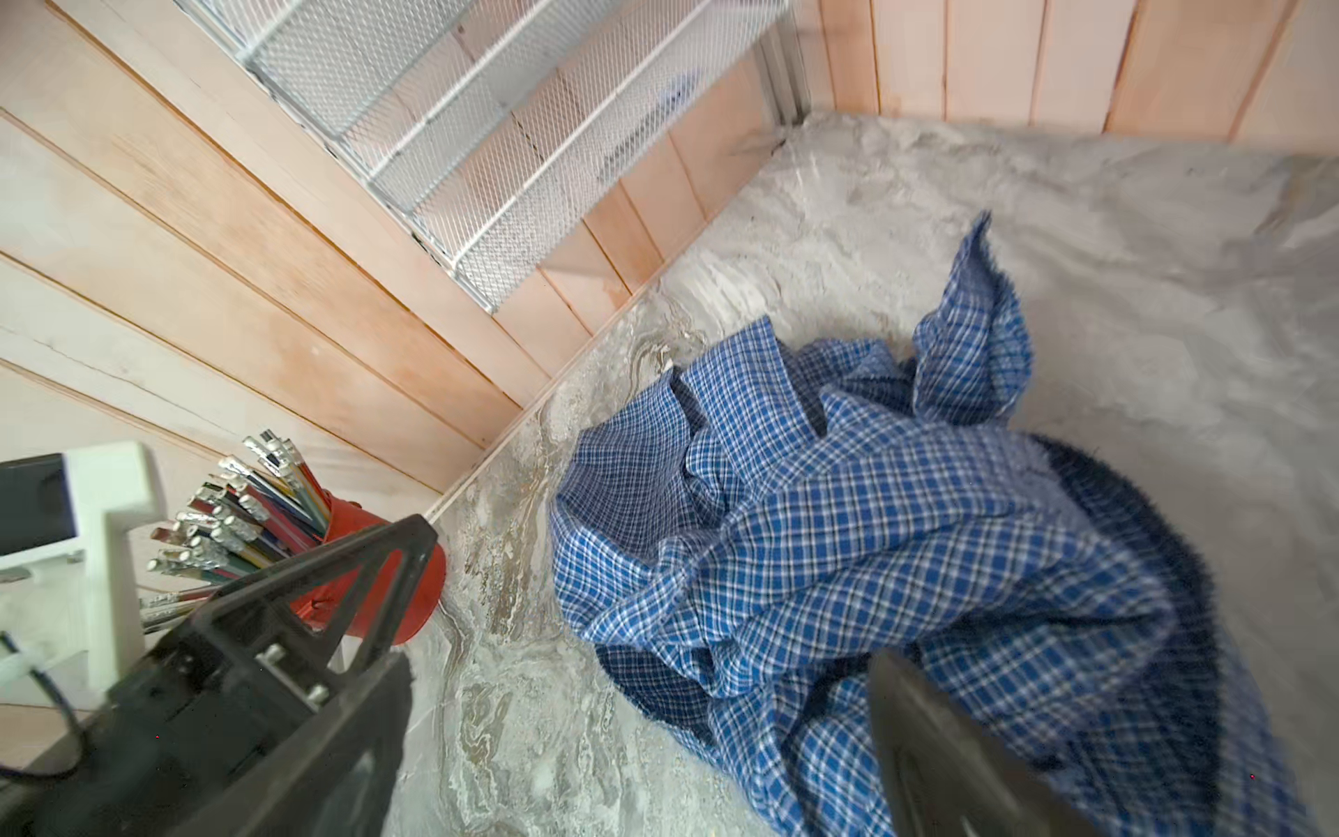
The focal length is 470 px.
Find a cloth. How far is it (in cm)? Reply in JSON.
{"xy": [811, 510], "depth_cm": 16.1}
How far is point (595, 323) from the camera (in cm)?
56.2
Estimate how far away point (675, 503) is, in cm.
28.6
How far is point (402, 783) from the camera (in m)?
0.082
